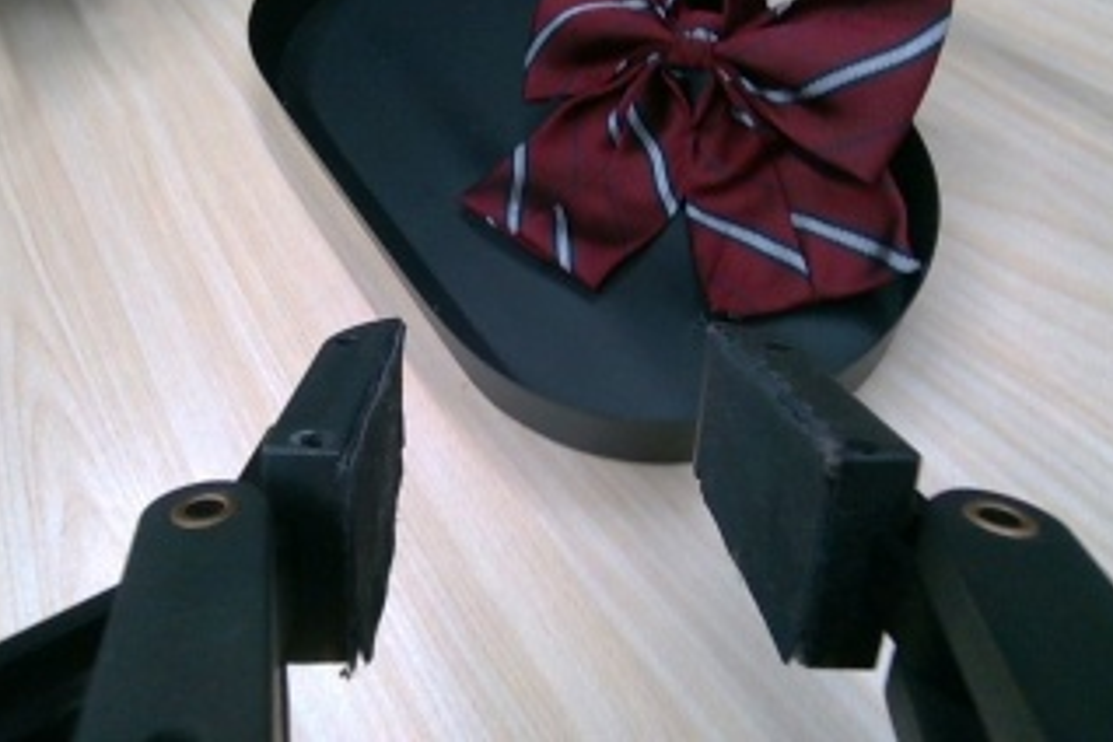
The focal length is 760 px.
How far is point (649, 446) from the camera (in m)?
0.20
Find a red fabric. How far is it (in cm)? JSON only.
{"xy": [729, 120], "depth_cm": 23.7}
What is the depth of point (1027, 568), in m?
0.06
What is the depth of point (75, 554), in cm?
23.1
